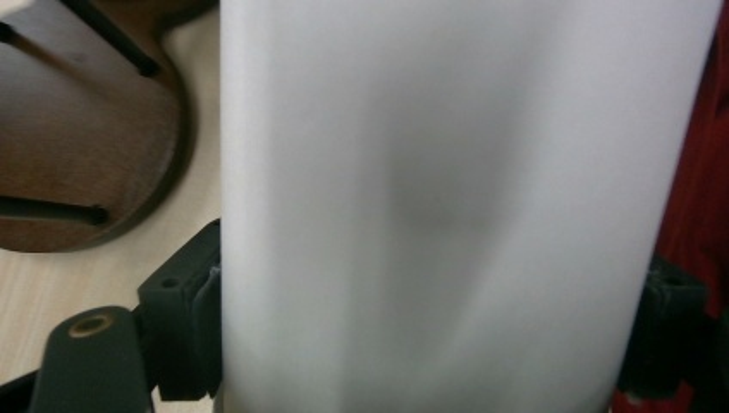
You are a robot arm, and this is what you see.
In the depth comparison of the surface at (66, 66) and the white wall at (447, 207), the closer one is the white wall at (447, 207).
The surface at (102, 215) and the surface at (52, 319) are 51 millimetres apart.
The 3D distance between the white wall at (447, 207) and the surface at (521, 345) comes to 22 millimetres.
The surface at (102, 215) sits 147 millimetres from the camera.
